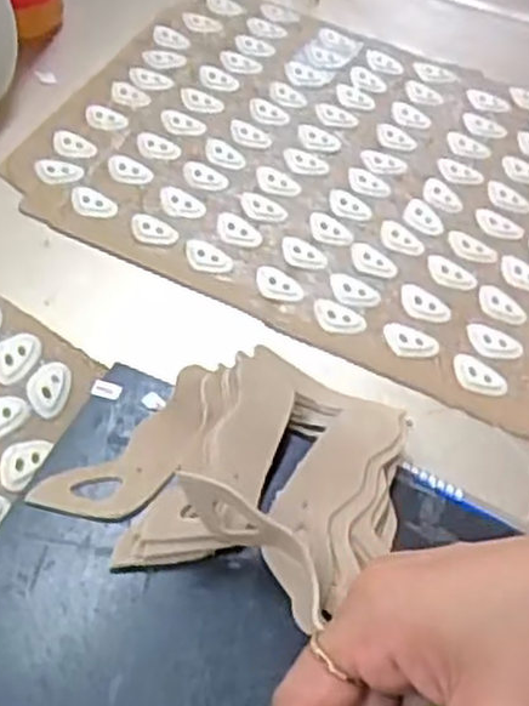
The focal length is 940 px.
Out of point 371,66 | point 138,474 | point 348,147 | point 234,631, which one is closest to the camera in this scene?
point 234,631

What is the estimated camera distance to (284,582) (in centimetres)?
32.3

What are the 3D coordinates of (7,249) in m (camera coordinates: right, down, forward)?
(-0.123, -0.049, 0.448)

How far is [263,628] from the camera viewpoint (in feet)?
1.02

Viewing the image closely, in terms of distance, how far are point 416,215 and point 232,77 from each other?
14.1 cm

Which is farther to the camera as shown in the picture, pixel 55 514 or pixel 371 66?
pixel 371 66

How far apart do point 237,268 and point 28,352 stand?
0.11 metres

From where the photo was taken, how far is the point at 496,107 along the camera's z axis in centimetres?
55.6

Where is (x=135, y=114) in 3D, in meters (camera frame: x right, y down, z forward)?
(-0.070, -0.127, 0.513)

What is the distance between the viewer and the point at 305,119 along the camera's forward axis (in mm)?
524

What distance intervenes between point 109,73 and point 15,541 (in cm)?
30.8

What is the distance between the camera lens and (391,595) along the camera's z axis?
252mm

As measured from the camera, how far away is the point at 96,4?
1.922 feet

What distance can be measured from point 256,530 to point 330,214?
21.2cm

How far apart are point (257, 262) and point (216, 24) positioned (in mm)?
196

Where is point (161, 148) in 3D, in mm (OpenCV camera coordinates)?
(-54, -105, 496)

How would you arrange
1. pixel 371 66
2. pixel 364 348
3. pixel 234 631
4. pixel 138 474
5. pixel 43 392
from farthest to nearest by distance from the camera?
pixel 371 66 > pixel 364 348 > pixel 43 392 > pixel 138 474 > pixel 234 631

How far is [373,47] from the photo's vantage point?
1.914 feet

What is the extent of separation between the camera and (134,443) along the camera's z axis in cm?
35.2

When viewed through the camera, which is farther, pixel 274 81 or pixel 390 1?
pixel 390 1

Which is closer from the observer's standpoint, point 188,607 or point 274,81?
point 188,607

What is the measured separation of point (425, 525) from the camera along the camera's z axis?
345mm

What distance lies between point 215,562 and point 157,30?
35.4 cm
